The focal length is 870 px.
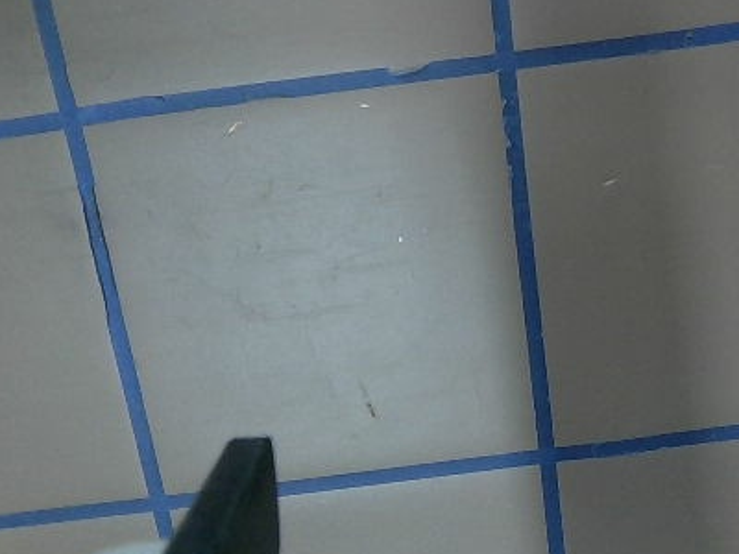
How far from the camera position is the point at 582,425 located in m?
0.514

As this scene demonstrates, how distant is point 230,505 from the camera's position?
12.4cm

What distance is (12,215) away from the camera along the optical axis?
507mm

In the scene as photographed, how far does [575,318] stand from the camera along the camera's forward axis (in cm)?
49.5

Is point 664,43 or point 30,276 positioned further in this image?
point 30,276

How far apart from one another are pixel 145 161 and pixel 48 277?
9.0cm

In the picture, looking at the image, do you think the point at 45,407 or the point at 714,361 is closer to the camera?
the point at 714,361

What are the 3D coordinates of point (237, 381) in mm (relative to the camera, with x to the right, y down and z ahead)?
(-77, 61, 525)

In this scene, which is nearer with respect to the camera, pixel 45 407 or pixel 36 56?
pixel 36 56

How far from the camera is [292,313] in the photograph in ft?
1.671

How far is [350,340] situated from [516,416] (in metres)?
0.109

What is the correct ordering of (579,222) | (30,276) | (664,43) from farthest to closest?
(30,276), (579,222), (664,43)

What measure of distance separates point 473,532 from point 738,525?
0.544ft

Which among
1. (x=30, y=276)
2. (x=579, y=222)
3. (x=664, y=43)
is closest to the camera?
(x=664, y=43)

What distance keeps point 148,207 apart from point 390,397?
0.577 feet

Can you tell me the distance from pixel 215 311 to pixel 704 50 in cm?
31.1

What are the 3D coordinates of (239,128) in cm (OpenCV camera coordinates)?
(-7.1, -8.2, 48.1)

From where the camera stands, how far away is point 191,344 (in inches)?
20.48

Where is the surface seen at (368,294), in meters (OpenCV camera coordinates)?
(0.000, 0.010, 0.502)

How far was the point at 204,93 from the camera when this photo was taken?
1.565 ft

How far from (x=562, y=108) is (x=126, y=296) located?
0.883 ft

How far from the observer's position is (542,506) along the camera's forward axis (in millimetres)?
532

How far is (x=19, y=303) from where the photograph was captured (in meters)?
0.522
